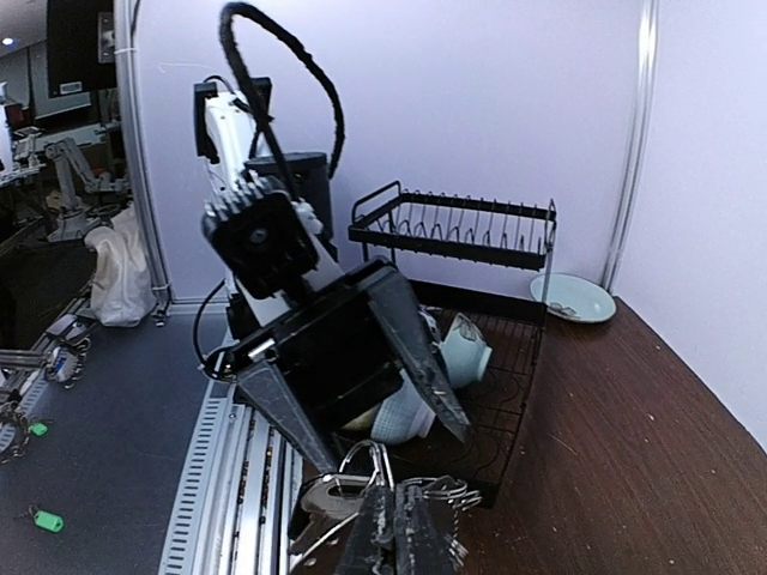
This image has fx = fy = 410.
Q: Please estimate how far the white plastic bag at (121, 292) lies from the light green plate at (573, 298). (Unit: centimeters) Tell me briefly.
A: Close to 93.0 cm.
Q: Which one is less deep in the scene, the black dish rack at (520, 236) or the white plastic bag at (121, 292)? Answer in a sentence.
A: The white plastic bag is closer.
